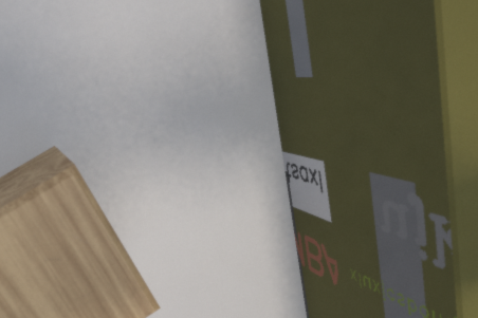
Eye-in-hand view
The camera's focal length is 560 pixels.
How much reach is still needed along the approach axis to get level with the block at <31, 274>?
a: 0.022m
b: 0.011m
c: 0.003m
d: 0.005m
a
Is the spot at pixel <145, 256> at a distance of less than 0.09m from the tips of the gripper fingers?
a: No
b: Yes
b
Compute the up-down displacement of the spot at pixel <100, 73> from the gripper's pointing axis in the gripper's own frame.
Up by 0.018m.
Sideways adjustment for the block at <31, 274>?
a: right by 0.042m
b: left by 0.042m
b
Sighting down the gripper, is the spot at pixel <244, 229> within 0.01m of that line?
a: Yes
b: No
b
